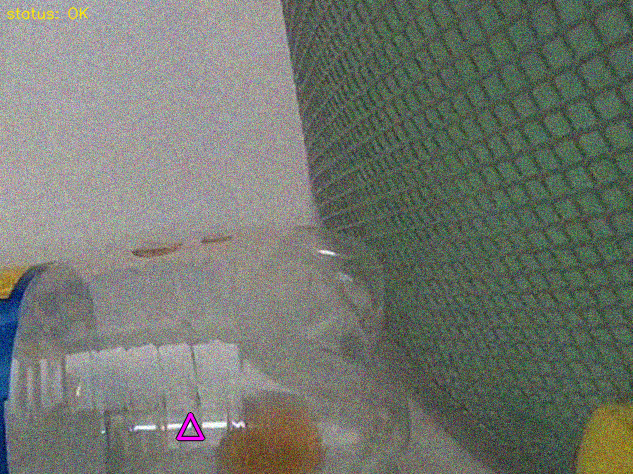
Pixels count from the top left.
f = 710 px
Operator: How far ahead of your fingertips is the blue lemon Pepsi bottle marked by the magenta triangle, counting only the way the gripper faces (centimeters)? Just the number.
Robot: 1.2
